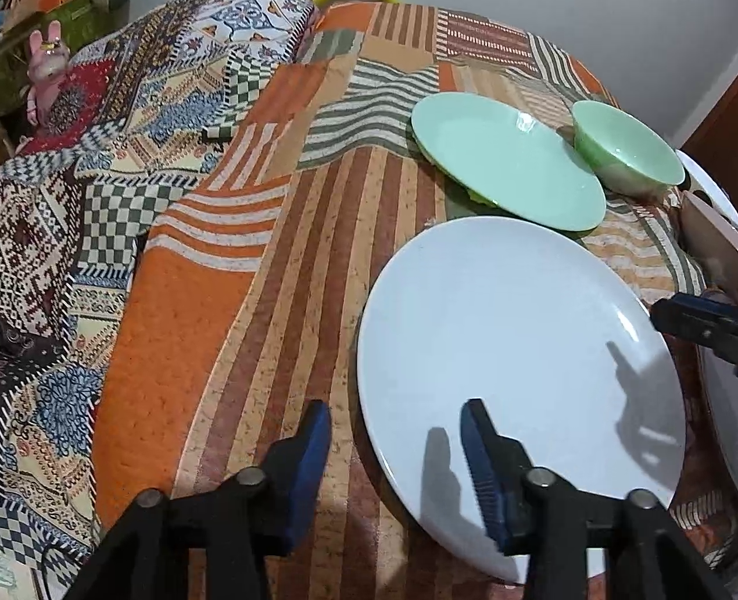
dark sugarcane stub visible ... false
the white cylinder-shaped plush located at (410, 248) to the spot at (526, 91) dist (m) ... not in view
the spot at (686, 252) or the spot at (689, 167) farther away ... spot at (689, 167)
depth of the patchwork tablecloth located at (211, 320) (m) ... 0.183
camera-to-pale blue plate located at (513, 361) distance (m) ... 0.163
